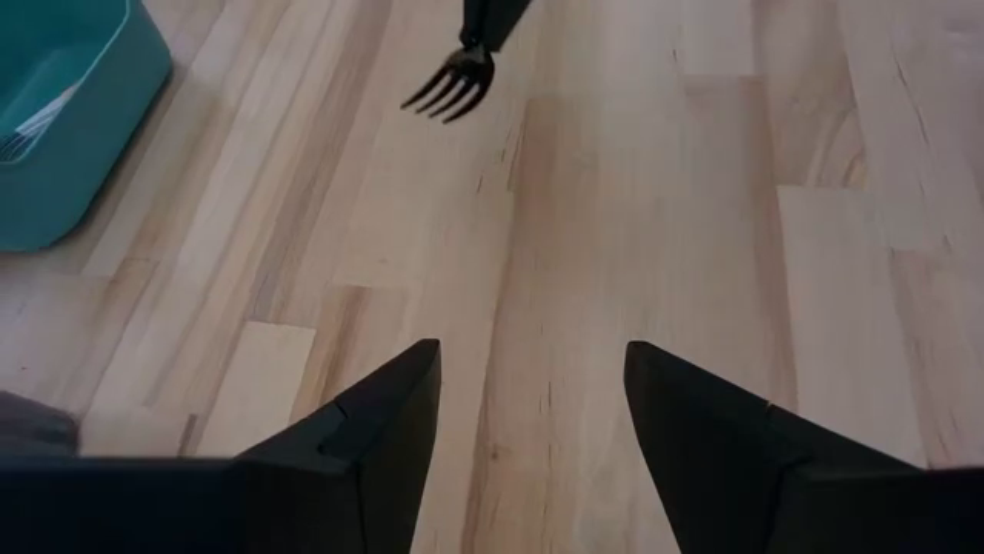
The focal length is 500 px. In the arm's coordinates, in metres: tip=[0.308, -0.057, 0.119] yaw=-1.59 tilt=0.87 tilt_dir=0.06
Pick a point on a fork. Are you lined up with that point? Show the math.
Fork: at (454, 83)
Where the gripper would land if lowered vertically: (549, 466)
Gap right in the image ≈ -0.031 m
Gap up in the image ≈ 0.135 m
Image right, in the arm's axes = (cos(yaw), sin(yaw)) = (cos(-1.59), sin(-1.59)) = (-0.019, -1.000)
Image up, in the arm's axes = (-sin(yaw), cos(yaw)) = (1.000, -0.019)
Move = gap right · image right + gap up · image up = -0.031 · (-0.019, -1.000) + 0.135 · (1.000, -0.019) = (0.136, 0.028) m
New position = tip + move = (0.308, -0.057) + (0.136, 0.028) = (0.444, -0.029) m
Distance to move = √(0.136² + 0.028²) = 0.139 m
Lined up (within 0.02 m)? 0.139 ≥ 0.02, so no
